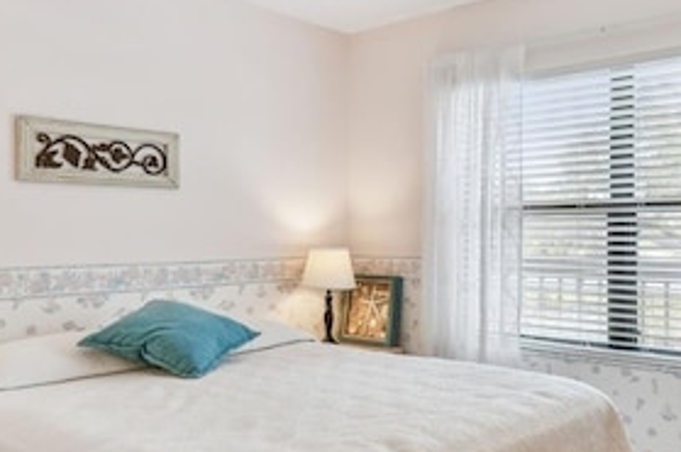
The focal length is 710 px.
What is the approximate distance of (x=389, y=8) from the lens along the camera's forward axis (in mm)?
4150

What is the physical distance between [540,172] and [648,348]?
1.07m

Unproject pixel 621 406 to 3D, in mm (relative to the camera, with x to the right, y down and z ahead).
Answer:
(1390, 893, 3292)

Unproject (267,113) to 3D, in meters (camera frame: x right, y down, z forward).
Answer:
(-0.39, -0.64, 4.22)

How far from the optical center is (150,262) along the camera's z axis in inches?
145

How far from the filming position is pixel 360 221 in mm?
4591

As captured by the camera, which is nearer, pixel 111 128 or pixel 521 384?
pixel 521 384

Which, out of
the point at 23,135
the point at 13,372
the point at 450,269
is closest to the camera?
the point at 13,372

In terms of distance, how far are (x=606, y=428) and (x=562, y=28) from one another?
7.07ft

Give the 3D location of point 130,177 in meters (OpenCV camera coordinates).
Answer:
(-0.99, -0.23, 3.63)

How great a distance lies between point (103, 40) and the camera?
3.57 m

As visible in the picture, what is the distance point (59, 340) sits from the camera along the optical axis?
3.01 m

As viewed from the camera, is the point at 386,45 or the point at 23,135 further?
the point at 386,45

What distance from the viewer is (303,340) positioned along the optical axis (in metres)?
3.64

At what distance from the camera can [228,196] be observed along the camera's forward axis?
403 centimetres

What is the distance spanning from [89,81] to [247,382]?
1.69 metres

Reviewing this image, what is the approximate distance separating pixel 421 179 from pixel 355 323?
98cm

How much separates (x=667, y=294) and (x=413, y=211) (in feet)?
5.32

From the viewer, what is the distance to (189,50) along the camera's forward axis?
388 centimetres

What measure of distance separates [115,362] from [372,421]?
4.43 ft

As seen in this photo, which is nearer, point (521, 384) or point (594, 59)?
point (521, 384)

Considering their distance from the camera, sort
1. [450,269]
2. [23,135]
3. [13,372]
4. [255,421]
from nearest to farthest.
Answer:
[255,421], [13,372], [23,135], [450,269]

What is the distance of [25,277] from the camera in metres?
3.30
